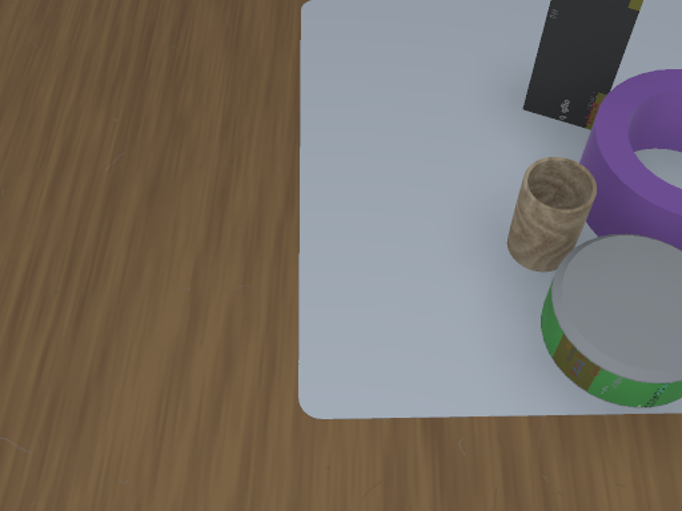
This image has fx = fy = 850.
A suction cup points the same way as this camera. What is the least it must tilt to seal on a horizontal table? Roughly 35°
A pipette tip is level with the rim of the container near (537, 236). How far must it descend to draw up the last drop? Roughly 5.0 centimetres
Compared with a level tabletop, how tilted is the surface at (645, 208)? Roughly 89°
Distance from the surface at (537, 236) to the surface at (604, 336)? Roughly 6.6 centimetres
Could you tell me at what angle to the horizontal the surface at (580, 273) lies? Roughly 0°
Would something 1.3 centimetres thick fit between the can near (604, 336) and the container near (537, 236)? No
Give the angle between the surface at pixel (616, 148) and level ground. Roughly 0°
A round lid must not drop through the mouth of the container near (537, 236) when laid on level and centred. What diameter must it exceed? Roughly 3.3 centimetres
